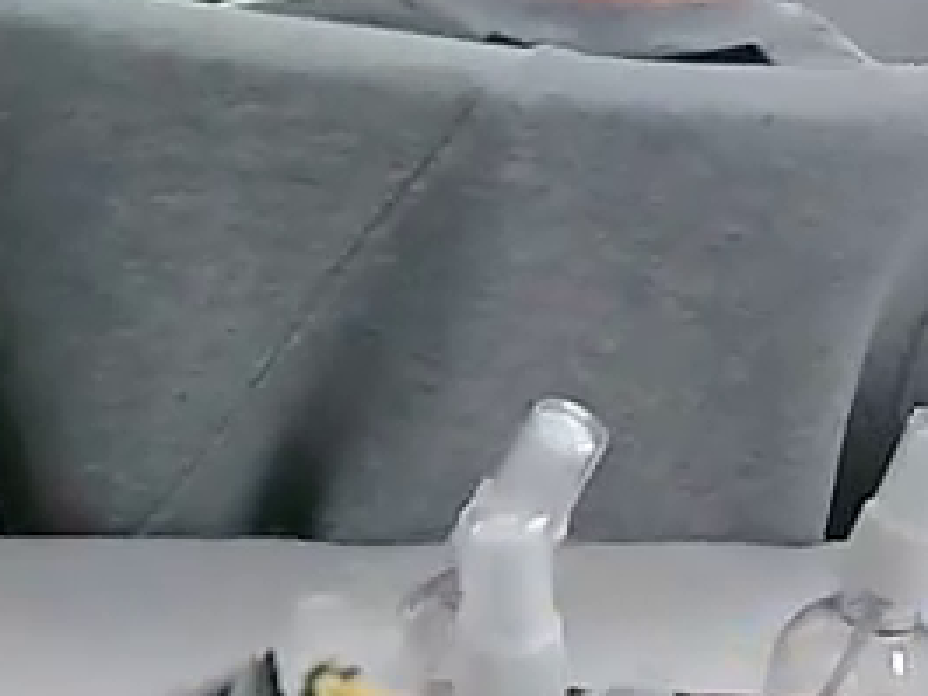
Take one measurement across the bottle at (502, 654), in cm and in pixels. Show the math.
Actual span ≈ 2.1 cm
Edge pixels: (453, 654), (565, 654)
Span in the image = 565 - 453 = 112 px
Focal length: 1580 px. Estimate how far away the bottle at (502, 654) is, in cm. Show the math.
Depth = focal length × actual span / span in the image = 1580 × 2.1 / 112 = 29.6 cm
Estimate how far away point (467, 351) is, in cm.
54.5
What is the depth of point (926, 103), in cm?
53.7
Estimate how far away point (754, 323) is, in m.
0.549
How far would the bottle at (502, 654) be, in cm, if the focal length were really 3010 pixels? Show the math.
Depth = focal length × actual span / span in the image = 3010 × 2.1 / 112 = 56.4 cm
